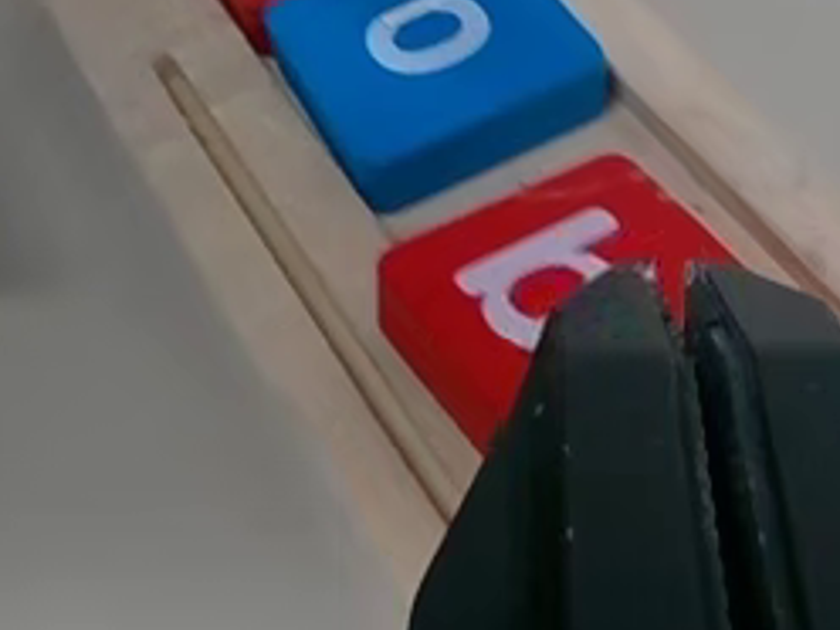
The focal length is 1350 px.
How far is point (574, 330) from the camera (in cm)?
8.4
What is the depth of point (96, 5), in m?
0.177
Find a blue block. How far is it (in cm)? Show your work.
Position in the image: (438, 59)
Opposite edges: (314, 115), (560, 2)
Span in the image = √((560 - 314)² + (115 - 2)²) = 271 px
Real span ≈ 3.2 cm
Distance from the camera = focal length · real span / span in the image = 1350 · 3.2 / 271 = 15.9 cm
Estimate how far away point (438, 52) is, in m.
0.155
